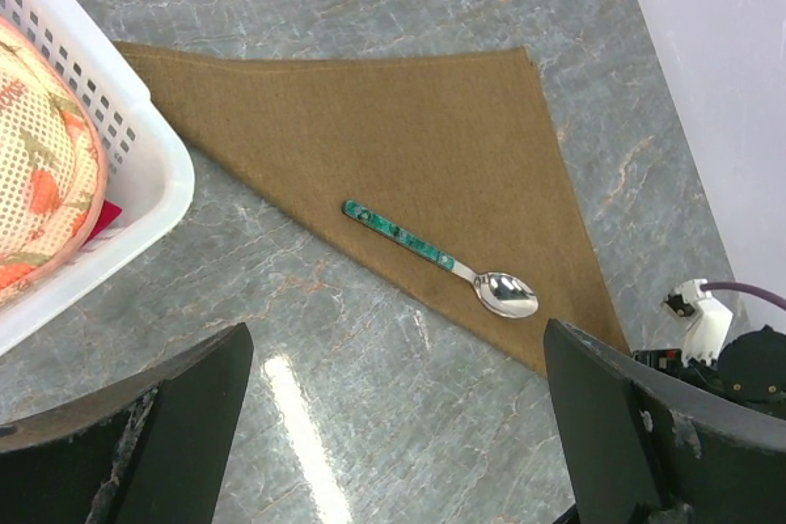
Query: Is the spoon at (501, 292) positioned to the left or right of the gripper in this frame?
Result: right
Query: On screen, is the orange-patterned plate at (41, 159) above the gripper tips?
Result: yes
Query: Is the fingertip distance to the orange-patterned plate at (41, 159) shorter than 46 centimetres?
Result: yes
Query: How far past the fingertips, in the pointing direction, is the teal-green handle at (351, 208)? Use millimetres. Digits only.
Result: 235
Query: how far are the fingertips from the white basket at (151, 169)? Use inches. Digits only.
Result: 8.1
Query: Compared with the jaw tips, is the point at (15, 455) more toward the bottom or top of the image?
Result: bottom
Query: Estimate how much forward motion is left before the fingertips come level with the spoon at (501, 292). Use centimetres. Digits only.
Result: 21.4
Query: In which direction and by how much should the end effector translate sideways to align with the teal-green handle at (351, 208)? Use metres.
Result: 0.040 left
